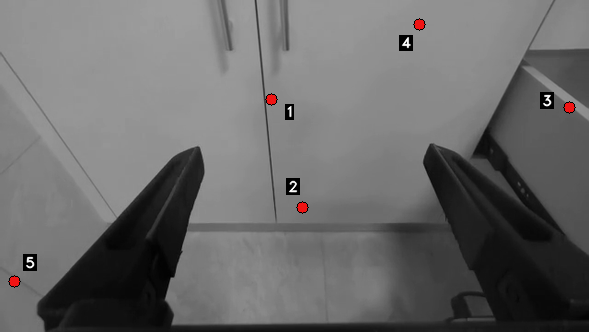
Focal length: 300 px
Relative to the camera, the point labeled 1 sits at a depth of 51 centimetres.
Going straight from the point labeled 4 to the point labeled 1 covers 25 centimetres.
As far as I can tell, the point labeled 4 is 43 centimetres from the camera.
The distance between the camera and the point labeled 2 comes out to 73 centimetres.
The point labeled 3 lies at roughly 41 centimetres from the camera.
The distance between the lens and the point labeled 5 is 52 centimetres.
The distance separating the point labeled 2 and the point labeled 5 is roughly 55 centimetres.
